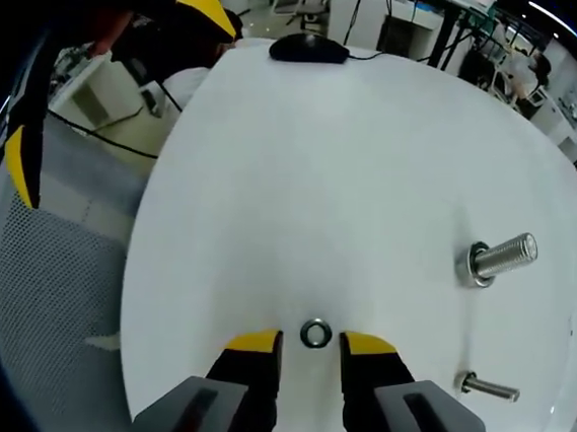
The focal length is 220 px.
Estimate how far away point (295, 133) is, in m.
0.17
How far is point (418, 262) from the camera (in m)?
0.13
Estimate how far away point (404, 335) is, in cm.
11.9
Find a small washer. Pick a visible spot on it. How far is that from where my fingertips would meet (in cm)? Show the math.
Where the fingertips would meet: at (308, 338), depth ≈ 12.5 cm
Small washer: at (312, 344), depth ≈ 11.9 cm
Forward = object depth - fingertip depth = 11.9 - 12.5 = -0.6 cm
Right of the fingertips ≈ 0.2 cm
Down from the fingertips ≈ 0.1 cm
Straight-line distance = √(forward² + right² + down²) = √((-0.6)² + 0.2² + 0.1²) = 0.6 cm
